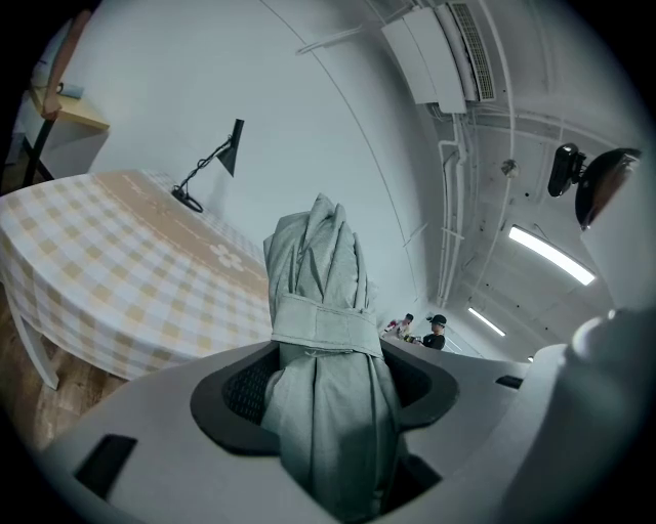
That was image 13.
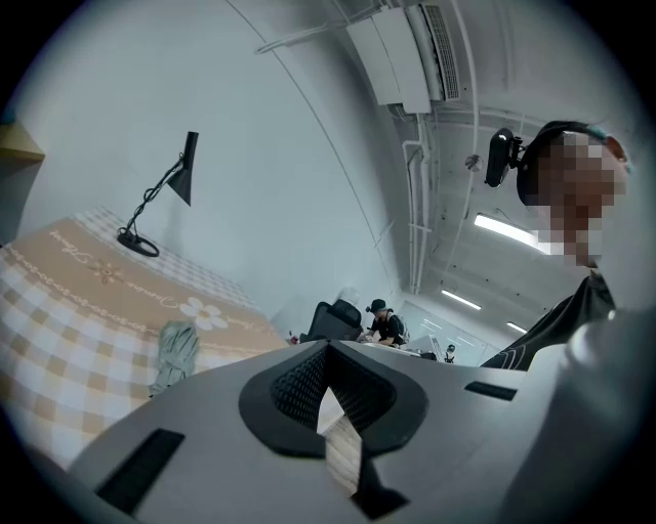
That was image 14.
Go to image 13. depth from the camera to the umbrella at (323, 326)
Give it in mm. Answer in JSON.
{"answer_mm": 86}

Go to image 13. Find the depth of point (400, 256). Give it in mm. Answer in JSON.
{"answer_mm": 2117}

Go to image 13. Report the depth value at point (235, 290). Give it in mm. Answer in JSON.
{"answer_mm": 459}

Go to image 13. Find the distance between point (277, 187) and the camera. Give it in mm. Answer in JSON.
{"answer_mm": 997}

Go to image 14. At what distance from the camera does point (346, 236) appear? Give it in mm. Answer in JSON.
{"answer_mm": 1618}

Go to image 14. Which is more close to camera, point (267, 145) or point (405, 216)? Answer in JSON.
{"answer": "point (267, 145)"}

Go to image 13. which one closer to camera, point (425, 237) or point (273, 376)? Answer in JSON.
{"answer": "point (273, 376)"}

